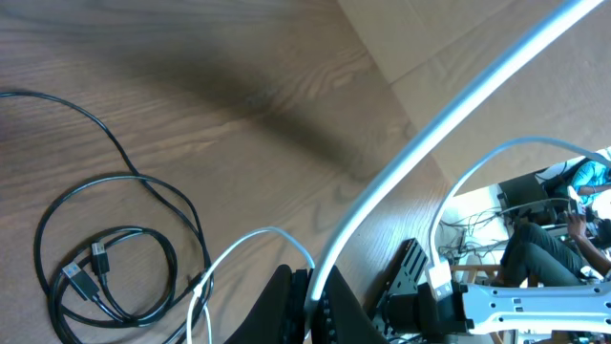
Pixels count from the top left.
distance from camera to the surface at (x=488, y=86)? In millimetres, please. approximately 67 mm
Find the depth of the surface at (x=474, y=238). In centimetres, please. approximately 290.1 cm
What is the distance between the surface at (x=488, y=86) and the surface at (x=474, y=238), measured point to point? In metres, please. approximately 3.281 m
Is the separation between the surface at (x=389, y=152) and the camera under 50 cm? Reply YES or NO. NO
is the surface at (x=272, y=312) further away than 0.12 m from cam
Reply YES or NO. NO
